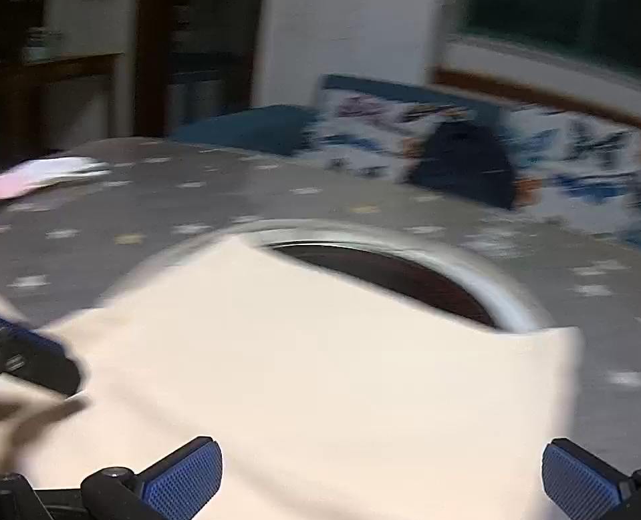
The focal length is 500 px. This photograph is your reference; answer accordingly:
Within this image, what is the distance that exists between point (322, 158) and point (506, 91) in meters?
0.907

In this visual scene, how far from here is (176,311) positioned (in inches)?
12.43

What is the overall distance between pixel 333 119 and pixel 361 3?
58.1 cm

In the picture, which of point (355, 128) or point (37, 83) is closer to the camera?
point (355, 128)

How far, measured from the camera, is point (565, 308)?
37.2 centimetres

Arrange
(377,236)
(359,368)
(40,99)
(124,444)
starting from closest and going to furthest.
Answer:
(124,444) < (359,368) < (377,236) < (40,99)

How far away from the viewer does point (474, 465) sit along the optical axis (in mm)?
208

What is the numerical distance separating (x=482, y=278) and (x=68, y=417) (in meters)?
0.335

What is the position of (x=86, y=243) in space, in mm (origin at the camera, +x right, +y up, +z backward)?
(-212, 19, -415)

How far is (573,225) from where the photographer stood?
1575 mm

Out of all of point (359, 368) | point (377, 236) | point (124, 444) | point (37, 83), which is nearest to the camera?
point (124, 444)

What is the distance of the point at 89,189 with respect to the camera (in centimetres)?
55.3

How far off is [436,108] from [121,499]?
1.892 m

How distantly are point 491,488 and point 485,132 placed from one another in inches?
61.26

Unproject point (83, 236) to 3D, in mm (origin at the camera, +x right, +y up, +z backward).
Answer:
(-222, 27, -428)

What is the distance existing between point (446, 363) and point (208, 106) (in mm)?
3502

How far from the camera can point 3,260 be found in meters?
0.377

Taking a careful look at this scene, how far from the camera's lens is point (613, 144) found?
1.541m

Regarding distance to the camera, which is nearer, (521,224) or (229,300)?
(229,300)

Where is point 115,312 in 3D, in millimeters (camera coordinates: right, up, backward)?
(-132, -30, -299)

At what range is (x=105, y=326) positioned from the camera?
285 millimetres

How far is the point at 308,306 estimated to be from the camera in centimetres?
33.7

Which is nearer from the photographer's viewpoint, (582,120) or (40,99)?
(582,120)
